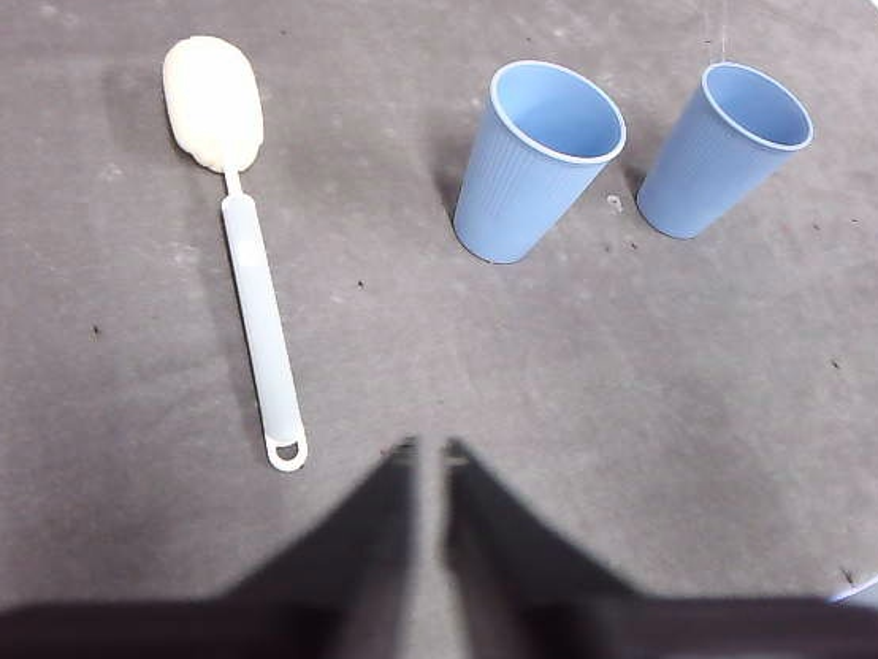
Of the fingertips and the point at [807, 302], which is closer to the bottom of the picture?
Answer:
The fingertips.
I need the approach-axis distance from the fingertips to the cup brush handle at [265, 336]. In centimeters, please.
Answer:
About 23 cm.
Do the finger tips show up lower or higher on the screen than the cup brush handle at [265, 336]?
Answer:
Lower.
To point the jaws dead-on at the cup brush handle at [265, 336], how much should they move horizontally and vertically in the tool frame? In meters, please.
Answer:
Left: 0.08 m; down: 0.07 m.
